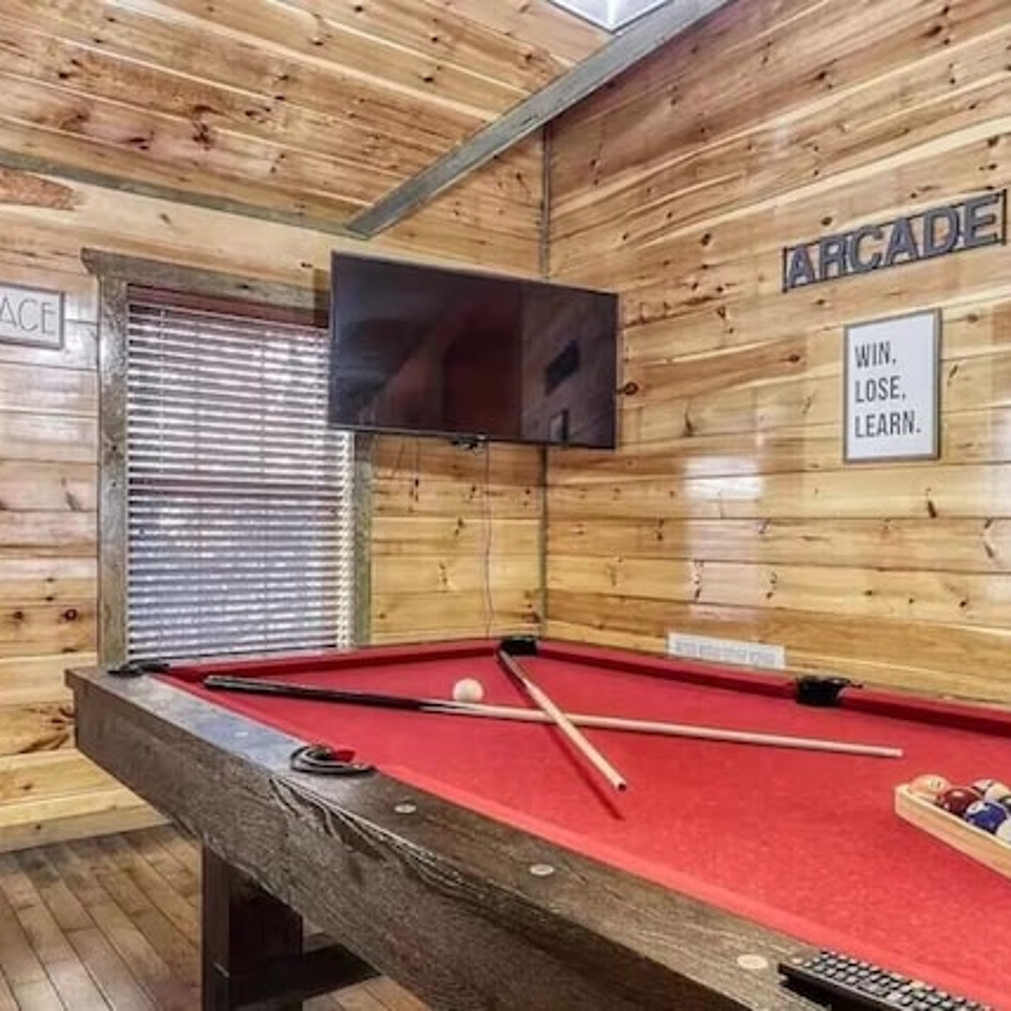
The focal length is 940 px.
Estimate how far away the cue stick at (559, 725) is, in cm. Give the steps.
Opposite edges: (497, 652), (624, 792)
Physical size ≈ 32.2 cm
Apparent size = √((624 − 497)² + (792 − 652)²) = 189 px
Distance from the camera = focal length × physical size / apparent size = 940 × 32.2 / 189 = 160.1 cm
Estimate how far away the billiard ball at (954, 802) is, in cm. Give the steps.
Opposite edges: (936, 795), (968, 809)
Physical size ≈ 4.1 cm
Apparent size = √((968 − 936)² + (809 − 795)²) = 35 px
Distance from the camera = focal length × physical size / apparent size = 940 × 4.1 / 35 = 110.1 cm
